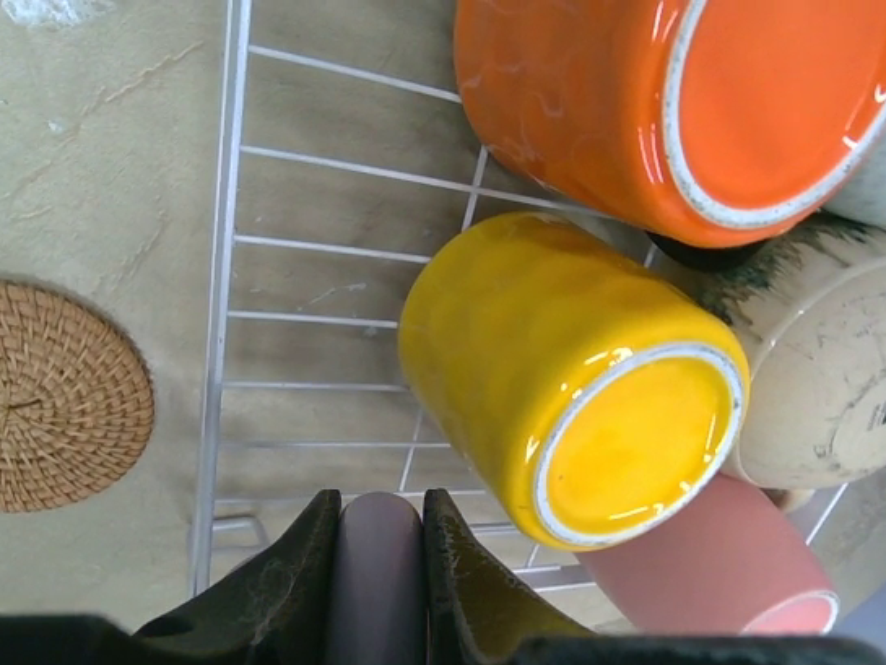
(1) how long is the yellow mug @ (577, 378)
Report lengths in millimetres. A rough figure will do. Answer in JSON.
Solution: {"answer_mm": 113}
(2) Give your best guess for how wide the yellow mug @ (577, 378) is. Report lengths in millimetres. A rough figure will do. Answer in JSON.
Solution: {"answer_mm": 73}
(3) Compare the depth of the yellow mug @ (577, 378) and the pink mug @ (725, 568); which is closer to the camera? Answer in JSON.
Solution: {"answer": "yellow mug"}
